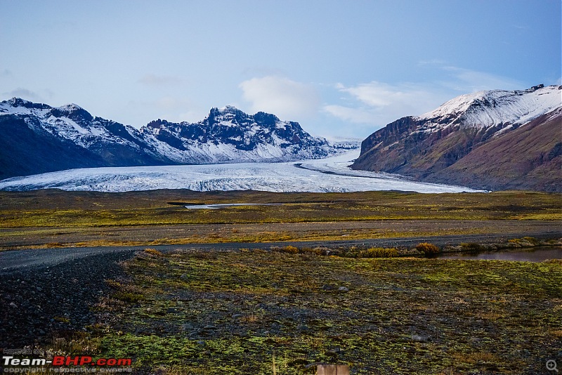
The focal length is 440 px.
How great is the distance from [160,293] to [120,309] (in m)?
3.79

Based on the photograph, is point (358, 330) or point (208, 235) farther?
point (208, 235)

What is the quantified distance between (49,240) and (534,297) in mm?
49567

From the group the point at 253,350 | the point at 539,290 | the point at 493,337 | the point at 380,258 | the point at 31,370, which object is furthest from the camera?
the point at 380,258

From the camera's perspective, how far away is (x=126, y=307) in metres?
15.7

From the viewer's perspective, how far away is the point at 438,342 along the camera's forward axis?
13.5 m

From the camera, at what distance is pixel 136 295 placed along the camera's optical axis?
685 inches

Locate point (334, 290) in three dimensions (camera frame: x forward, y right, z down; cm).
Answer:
(2228, 271, 526)

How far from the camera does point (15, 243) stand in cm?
4812

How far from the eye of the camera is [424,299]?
20.5 m

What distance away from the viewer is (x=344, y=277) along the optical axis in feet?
87.2

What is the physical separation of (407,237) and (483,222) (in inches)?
1092

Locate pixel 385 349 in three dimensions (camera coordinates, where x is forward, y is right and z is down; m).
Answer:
(12.55, 3.00, 4.66)

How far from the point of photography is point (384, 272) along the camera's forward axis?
99.2ft

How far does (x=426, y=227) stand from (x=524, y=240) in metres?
17.0

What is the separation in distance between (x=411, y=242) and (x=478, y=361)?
38826 mm

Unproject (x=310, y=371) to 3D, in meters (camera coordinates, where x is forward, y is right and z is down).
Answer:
(10.36, 0.71, 4.36)

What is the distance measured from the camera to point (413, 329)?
1488 cm

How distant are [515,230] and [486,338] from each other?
5571cm

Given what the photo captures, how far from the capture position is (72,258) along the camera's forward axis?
25.8 metres

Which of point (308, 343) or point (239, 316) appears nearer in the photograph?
point (308, 343)

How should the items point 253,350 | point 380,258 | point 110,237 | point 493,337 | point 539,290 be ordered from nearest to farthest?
point 253,350 → point 493,337 → point 539,290 → point 380,258 → point 110,237

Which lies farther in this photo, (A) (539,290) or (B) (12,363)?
(A) (539,290)
